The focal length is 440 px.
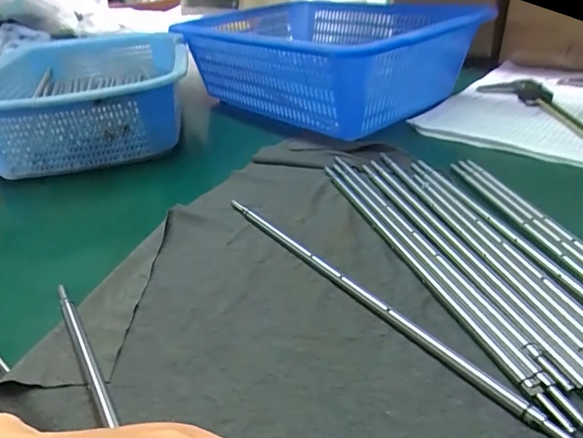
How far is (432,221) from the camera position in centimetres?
32.9

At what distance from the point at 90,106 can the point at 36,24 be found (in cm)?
72.7

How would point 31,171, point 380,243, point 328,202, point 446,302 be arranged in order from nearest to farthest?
point 446,302, point 380,243, point 328,202, point 31,171

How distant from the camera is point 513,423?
0.201 m

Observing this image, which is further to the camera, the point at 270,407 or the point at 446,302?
the point at 446,302

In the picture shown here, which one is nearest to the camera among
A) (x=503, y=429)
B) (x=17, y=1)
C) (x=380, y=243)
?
(x=503, y=429)

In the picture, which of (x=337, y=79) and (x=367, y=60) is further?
(x=337, y=79)

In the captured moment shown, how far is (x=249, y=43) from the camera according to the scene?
1.565ft

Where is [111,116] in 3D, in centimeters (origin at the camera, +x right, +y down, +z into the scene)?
(-17.2, -9.8, 41.0)

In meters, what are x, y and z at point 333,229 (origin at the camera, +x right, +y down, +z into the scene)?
(0.033, 0.008, 0.342)

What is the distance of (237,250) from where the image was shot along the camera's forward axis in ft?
1.073

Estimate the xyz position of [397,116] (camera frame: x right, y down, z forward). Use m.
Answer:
(0.124, -0.121, 0.513)

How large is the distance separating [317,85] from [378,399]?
0.329m

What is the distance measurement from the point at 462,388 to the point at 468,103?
43.1 cm

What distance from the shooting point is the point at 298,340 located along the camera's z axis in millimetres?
250

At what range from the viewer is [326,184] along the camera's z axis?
403 millimetres

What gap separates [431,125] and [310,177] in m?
0.174

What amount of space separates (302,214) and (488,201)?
14.8 cm

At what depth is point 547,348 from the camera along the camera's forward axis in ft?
0.751

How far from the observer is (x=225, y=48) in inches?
19.45

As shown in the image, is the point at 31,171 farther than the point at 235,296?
Yes

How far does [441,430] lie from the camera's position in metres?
0.202

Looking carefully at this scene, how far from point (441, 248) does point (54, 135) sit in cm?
36.2
